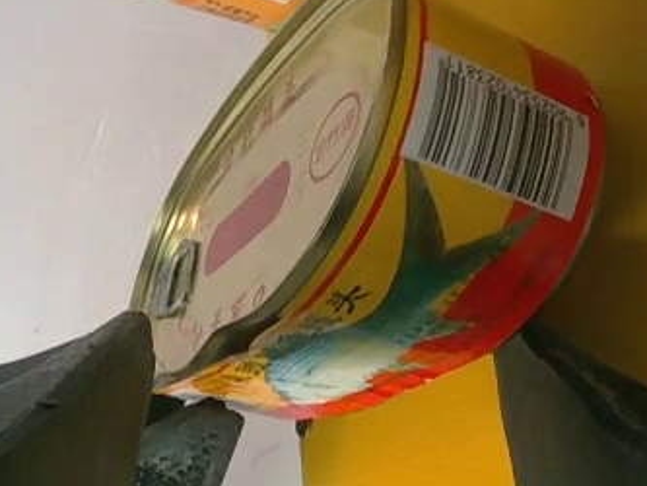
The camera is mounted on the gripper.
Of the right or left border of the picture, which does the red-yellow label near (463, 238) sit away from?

left

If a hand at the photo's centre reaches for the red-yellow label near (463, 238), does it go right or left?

right

